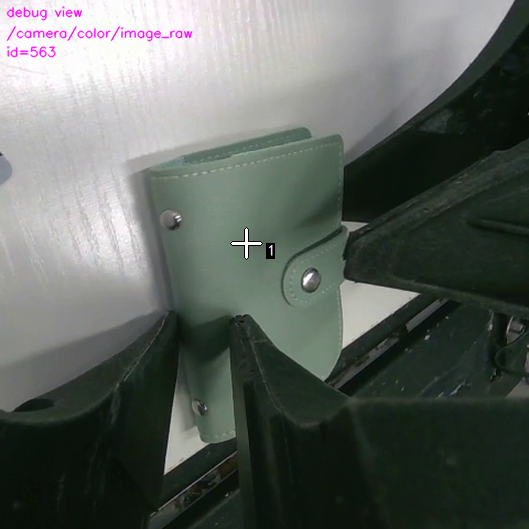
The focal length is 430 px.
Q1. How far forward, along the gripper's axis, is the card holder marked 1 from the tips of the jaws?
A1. The fingertips would come level with the card holder marked 1 after a forward move of 0.016 m.

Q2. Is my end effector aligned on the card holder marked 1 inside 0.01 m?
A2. Nope

